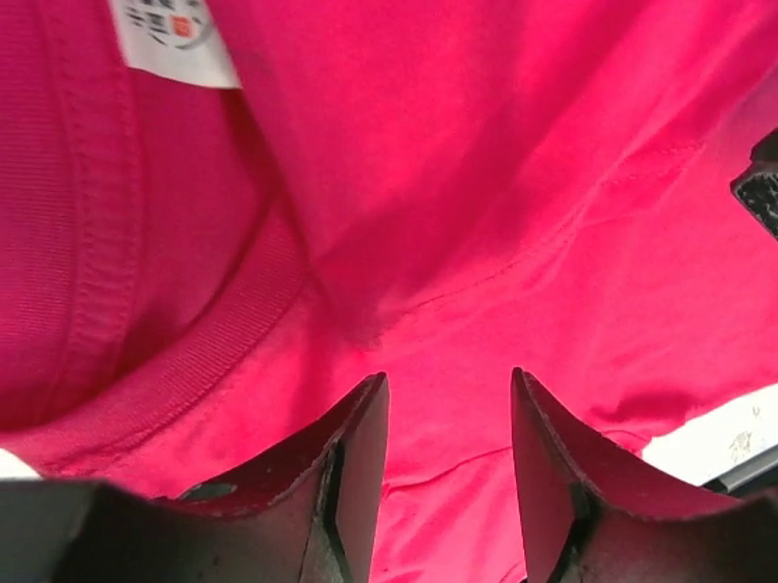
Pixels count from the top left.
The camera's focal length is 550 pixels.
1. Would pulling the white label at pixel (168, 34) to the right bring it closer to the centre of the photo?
Yes
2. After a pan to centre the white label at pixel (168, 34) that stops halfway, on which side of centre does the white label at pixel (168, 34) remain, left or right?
Left
